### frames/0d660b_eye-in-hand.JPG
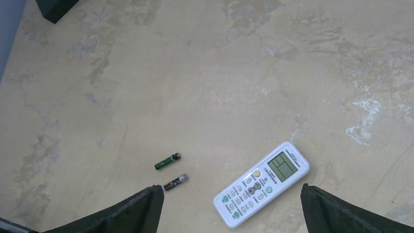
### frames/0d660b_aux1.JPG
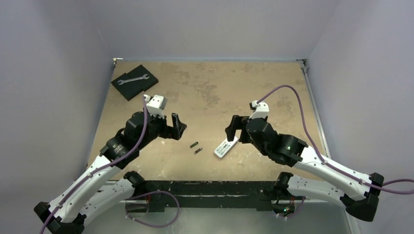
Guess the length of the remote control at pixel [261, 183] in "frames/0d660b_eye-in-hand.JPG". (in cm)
In real life, the remote control at pixel [261, 183] in "frames/0d660b_eye-in-hand.JPG" is about 13 cm long.
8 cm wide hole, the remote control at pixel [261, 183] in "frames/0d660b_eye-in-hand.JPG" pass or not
yep
